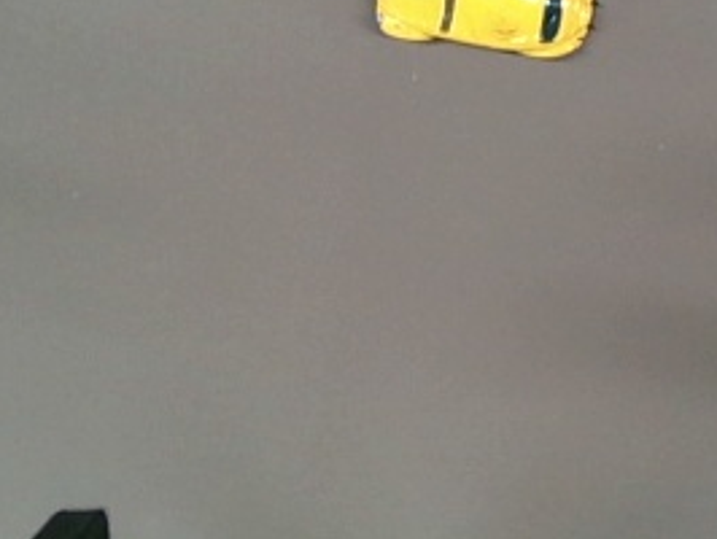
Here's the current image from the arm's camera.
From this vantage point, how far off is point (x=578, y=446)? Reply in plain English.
Estimated at 23.8 inches.
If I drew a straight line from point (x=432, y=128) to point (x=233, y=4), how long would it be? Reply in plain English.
I get 4.7 inches.
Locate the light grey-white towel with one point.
I can't answer that: there isn't a light grey-white towel in the photo.
